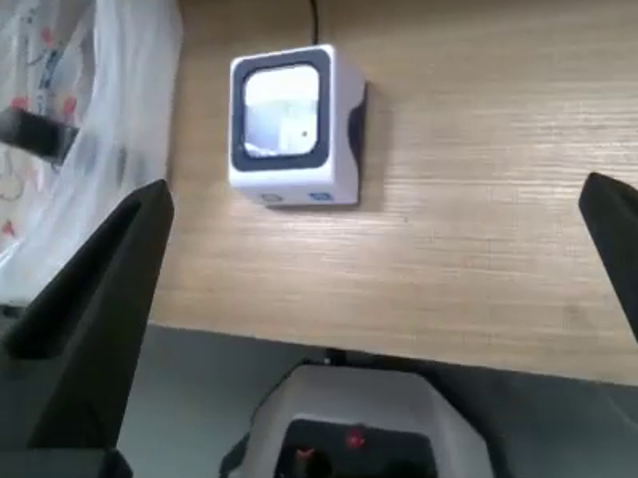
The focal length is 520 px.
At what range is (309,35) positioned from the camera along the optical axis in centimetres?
44.8

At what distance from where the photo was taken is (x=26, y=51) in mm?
516

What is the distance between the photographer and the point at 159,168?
493 mm

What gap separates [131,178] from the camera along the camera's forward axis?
481mm

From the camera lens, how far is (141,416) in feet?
4.311

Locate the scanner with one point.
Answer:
[293,125]

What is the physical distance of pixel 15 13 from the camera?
19.84 inches

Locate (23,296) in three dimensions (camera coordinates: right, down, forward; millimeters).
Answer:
(-236, 46, 425)

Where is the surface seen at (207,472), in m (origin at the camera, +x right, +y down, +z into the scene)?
(-0.256, 0.534, 1.225)

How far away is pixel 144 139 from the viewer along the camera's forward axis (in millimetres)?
489

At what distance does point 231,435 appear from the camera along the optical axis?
120.6 cm
